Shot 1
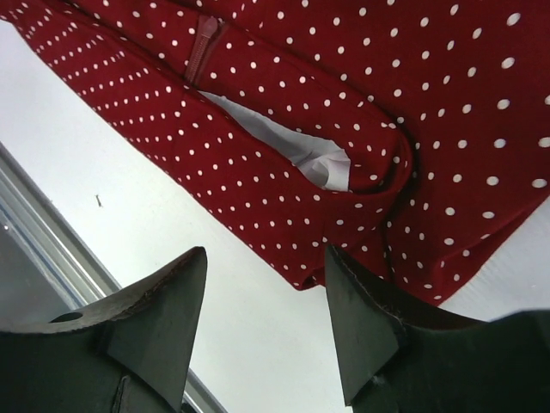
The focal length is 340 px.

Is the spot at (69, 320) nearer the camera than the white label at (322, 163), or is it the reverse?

spot at (69, 320)

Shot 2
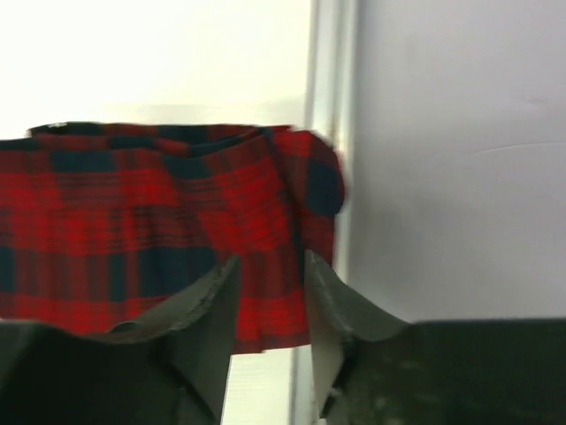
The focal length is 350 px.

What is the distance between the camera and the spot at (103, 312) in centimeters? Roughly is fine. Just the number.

27

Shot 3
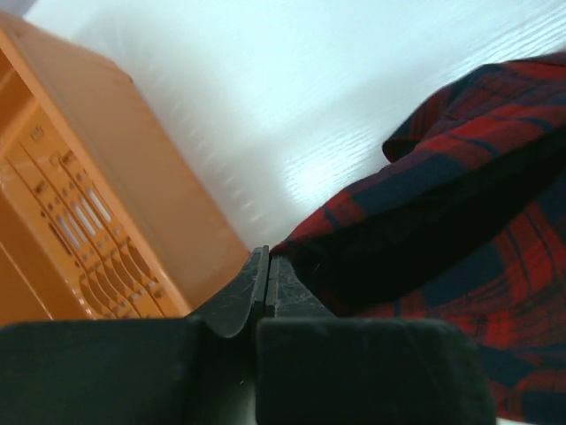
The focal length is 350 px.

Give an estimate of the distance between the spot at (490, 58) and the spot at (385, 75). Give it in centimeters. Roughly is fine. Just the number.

9

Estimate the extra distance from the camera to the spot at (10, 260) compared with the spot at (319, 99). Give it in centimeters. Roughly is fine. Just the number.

6

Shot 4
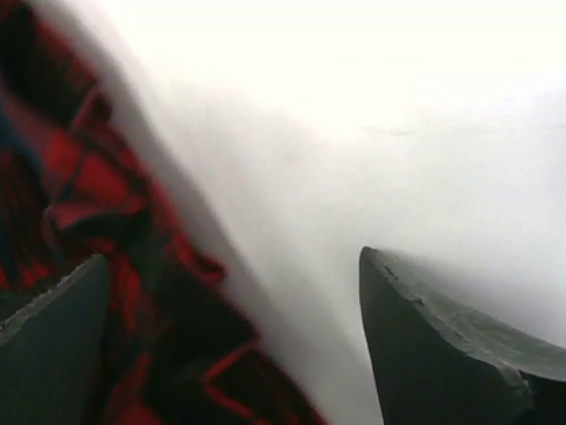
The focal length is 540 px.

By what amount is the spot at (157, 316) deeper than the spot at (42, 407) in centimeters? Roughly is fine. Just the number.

5

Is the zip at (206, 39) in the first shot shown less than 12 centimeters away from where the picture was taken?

no

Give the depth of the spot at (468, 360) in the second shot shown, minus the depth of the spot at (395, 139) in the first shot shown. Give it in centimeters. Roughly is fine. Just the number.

-12

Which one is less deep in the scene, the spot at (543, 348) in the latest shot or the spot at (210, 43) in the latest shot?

spot at (543, 348) in the latest shot

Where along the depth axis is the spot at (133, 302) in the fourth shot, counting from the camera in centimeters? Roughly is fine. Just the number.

15

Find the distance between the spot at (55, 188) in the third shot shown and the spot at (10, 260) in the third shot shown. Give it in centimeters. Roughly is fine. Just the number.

10

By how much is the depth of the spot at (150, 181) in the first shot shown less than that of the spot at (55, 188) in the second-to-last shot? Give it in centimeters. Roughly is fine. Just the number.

14

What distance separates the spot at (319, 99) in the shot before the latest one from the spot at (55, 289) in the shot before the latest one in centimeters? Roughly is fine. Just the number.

39

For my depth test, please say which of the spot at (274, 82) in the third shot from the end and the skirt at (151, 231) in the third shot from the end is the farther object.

spot at (274, 82) in the third shot from the end

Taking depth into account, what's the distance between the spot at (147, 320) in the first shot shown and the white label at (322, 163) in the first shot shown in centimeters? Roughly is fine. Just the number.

12

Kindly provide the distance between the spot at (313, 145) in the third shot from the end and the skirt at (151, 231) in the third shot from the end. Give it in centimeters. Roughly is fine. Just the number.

14

